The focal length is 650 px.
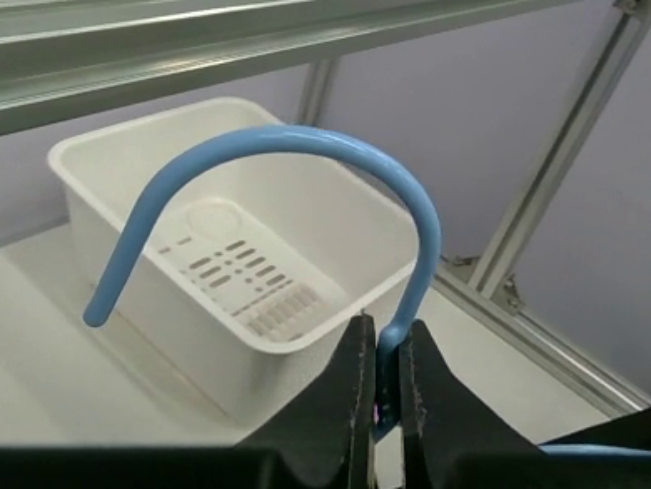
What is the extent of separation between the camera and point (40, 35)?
0.191 meters

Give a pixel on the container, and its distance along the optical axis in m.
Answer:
[222,271], 0.819 m

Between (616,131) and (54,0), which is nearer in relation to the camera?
(54,0)

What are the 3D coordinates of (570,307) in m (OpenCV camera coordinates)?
(0.335, 0.087, 0.862)

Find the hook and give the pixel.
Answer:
(281, 146)

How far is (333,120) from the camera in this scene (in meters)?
1.104

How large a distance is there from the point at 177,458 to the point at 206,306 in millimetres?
555

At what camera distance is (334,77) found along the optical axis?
1065 mm

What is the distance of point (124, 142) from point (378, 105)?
421mm

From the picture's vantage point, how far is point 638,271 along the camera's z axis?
2.556 feet

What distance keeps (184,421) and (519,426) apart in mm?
391

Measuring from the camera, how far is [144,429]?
66.2cm

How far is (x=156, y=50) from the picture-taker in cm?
22.6

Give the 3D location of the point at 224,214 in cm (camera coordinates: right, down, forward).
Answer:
(-13.4, -4.0, 89.8)

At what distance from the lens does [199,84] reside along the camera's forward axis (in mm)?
242

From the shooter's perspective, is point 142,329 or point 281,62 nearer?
point 281,62

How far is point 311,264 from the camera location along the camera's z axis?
861 millimetres

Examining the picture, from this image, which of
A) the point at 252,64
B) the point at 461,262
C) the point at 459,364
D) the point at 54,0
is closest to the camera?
the point at 54,0

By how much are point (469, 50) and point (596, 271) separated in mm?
339
